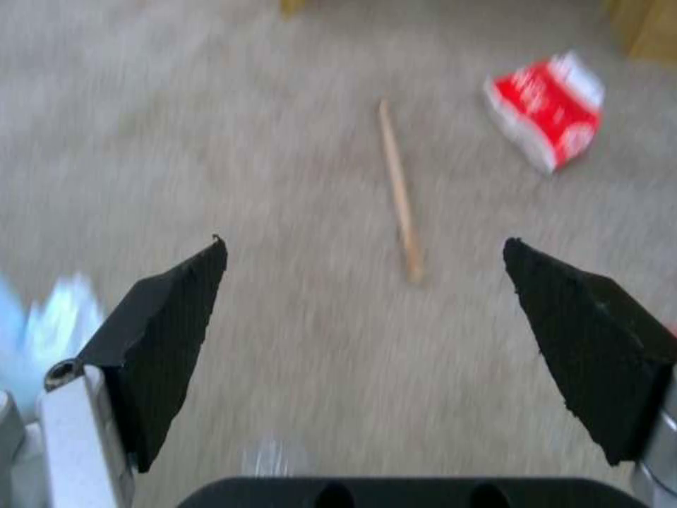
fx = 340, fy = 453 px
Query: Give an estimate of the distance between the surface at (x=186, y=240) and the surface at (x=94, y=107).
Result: around 27.0 centimetres
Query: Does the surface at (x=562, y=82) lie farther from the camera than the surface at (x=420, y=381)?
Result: yes
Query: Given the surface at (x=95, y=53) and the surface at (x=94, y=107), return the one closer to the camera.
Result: the surface at (x=94, y=107)
